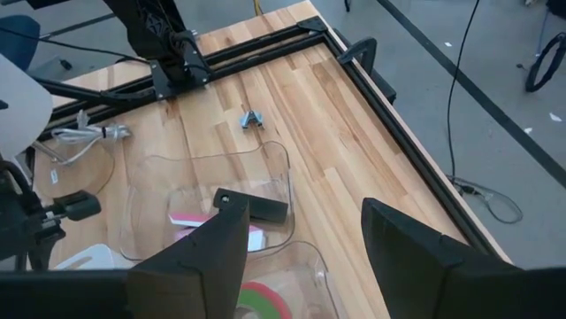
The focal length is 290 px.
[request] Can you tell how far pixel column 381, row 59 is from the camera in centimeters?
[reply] Its depth is about 180.3 centimetres.
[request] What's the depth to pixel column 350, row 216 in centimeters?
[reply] Depth: 49.7 centimetres.
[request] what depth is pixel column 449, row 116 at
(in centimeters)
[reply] The camera is 153.9 centimetres from pixel column 449, row 116.
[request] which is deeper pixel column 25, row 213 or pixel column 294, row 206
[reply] It's pixel column 294, row 206.
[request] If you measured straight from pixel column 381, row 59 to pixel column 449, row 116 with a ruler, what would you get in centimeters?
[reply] It comes to 55.2 centimetres.
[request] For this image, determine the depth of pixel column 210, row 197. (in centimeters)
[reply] The depth is 54.2 centimetres.
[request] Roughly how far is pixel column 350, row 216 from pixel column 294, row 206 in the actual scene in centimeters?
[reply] Approximately 10.0 centimetres.
